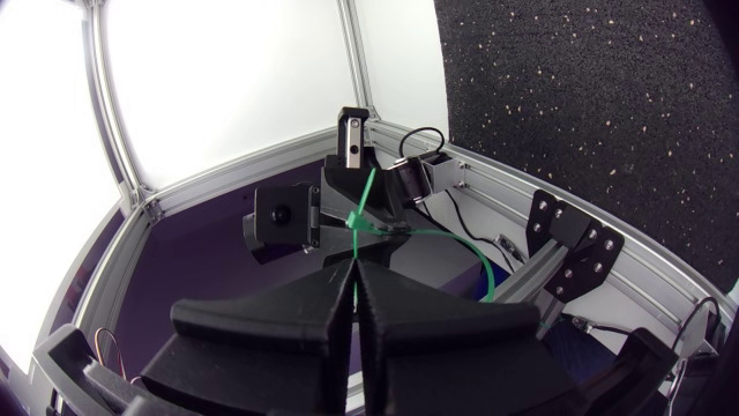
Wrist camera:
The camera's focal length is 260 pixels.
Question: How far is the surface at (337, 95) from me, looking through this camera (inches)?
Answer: Depth: 29.9 in.

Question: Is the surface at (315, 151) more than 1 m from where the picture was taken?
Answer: no

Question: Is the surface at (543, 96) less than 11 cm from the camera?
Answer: no

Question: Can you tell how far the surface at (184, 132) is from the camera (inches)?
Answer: The depth is 23.6 in.

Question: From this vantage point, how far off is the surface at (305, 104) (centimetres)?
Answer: The camera is 72.7 cm from the surface at (305, 104).

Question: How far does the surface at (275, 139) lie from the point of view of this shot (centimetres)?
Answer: 72.8 cm, roughly.

